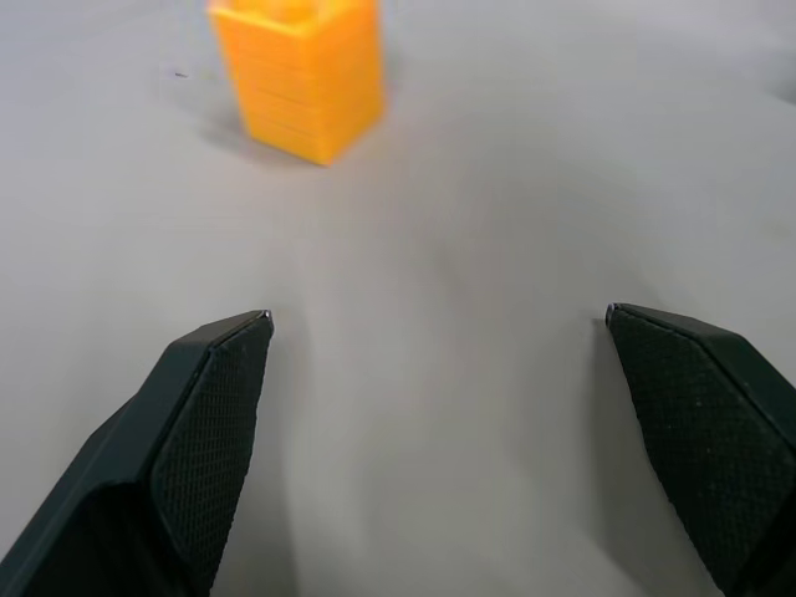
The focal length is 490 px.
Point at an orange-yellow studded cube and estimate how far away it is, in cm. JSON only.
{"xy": [302, 59], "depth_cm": 11.3}
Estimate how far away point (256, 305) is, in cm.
10.9
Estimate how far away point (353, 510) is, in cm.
8.4
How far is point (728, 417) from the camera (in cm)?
6.5
